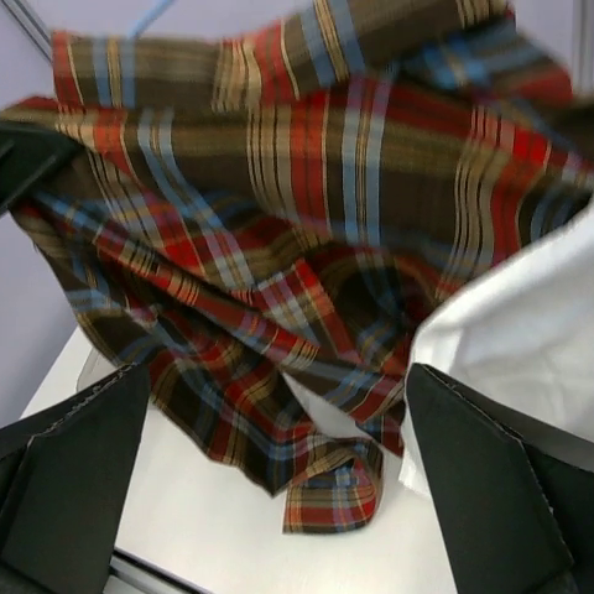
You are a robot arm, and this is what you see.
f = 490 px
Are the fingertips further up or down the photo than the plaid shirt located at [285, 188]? Down
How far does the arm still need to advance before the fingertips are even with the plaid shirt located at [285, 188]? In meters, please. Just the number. 0.137
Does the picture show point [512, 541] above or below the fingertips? Below
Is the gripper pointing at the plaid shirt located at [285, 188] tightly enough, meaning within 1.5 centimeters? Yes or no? No
